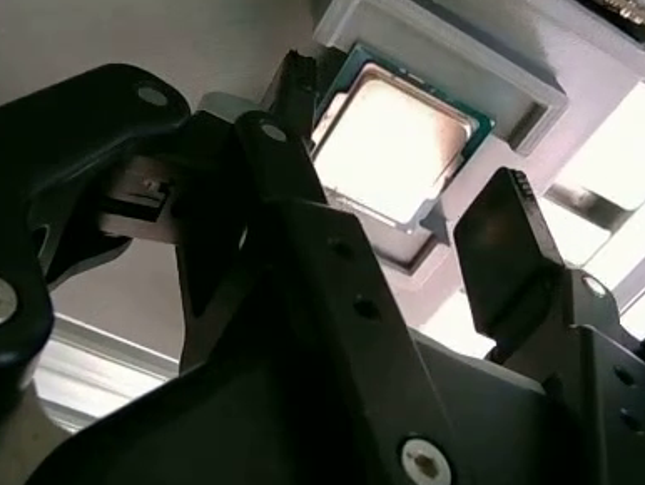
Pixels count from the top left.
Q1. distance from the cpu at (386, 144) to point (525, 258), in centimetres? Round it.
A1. It's about 4 cm.

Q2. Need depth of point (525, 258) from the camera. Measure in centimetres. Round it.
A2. I'd estimate 13 cm.

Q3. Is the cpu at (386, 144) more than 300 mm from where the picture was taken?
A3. no

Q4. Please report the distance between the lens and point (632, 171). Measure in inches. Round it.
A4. That's 7 in.

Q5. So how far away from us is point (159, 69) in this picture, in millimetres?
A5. Roughly 157 mm.

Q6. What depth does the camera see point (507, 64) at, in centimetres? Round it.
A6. The depth is 14 cm.

